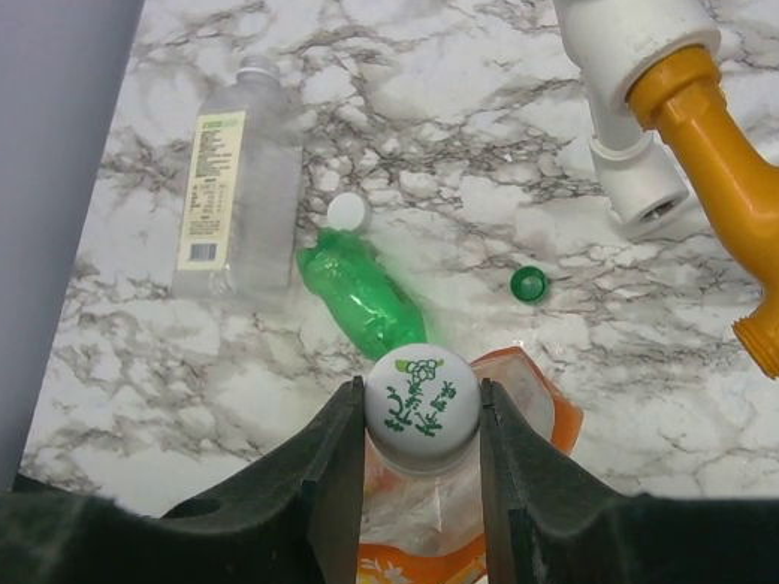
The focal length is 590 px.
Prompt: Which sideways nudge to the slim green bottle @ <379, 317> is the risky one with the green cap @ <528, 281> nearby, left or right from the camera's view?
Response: right

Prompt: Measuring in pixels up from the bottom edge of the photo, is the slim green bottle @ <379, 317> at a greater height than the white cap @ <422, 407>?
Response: yes

